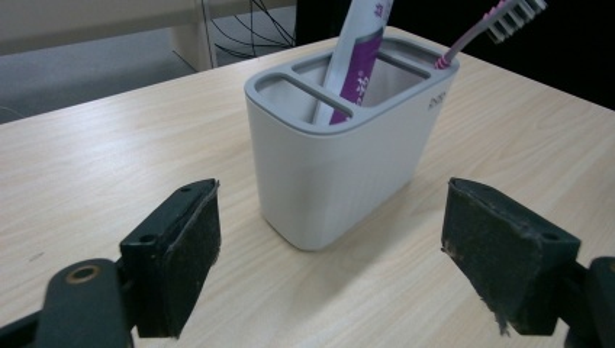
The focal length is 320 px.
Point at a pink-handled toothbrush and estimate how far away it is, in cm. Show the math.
Location: (499, 19)
Opposite edges: (480, 20), (498, 43)
Size in the image = sqrt((498 - 480)^2 + (43 - 20)^2) = 29 px
Real size: about 1.7 cm
Distance = focal length * real size / size in the image = 320 * 1.7 / 29 = 18.8 cm
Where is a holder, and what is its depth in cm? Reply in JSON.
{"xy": [341, 152], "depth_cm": 16.6}
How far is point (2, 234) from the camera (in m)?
0.23
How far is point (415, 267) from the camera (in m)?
0.23
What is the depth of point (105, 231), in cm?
23.7
